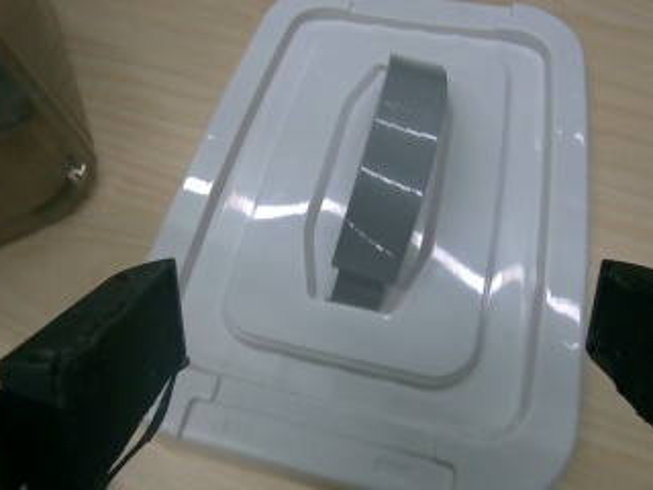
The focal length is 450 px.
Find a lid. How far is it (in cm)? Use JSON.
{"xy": [394, 254], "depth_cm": 15.8}
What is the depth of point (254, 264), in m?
0.188
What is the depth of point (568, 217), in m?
0.189
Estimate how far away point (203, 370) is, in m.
0.161
